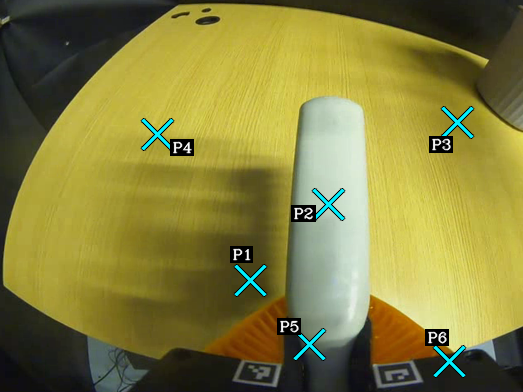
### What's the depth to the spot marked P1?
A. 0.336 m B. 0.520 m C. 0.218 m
C

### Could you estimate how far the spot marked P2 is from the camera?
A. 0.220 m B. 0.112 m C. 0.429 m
B

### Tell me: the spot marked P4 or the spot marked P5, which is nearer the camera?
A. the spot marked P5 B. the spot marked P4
A

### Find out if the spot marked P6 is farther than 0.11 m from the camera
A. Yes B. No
B

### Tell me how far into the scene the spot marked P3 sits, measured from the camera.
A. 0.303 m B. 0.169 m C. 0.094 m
A

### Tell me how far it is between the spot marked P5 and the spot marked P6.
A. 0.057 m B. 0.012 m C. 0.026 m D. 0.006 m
A

